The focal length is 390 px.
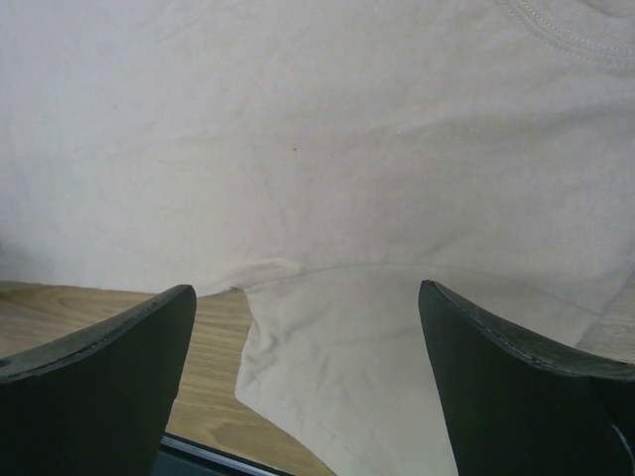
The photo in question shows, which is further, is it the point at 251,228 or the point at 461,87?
the point at 251,228

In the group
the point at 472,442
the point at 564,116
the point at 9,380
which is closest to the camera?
the point at 9,380

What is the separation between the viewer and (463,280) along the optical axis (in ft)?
0.707

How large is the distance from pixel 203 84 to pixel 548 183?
0.232 metres

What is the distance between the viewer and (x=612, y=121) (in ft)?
0.577

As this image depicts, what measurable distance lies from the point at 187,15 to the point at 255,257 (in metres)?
0.182

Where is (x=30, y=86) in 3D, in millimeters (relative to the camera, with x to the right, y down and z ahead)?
(-287, -153, 385)

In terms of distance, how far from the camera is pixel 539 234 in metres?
0.196

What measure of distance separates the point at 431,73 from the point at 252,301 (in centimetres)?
19.0

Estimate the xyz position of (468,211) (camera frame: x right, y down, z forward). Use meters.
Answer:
(0.080, -0.016, 0.210)

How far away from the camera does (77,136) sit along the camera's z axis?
1.180 feet

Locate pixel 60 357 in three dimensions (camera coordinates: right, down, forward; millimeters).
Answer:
(-53, 24, 79)

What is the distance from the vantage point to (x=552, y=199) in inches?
7.53

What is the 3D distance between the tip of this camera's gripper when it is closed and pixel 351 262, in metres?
0.100

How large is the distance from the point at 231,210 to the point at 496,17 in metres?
0.199

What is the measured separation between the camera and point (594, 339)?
0.190 m

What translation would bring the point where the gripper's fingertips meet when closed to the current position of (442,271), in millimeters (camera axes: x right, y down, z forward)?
(74, -2, 71)

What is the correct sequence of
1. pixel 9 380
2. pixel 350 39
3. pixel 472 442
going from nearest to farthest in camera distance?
pixel 9 380, pixel 472 442, pixel 350 39

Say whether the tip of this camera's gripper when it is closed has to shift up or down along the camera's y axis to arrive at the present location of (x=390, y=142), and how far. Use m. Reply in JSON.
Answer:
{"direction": "up", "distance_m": 0.076}

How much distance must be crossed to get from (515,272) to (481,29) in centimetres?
12.5

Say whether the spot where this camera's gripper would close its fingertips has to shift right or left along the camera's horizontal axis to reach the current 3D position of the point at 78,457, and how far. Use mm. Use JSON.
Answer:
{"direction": "left", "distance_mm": 43}

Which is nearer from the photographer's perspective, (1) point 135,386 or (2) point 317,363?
(1) point 135,386

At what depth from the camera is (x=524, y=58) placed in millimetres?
189

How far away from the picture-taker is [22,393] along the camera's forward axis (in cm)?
6.3

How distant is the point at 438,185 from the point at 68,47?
1.149ft

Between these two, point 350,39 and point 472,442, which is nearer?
point 472,442

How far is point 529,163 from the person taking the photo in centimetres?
19.4
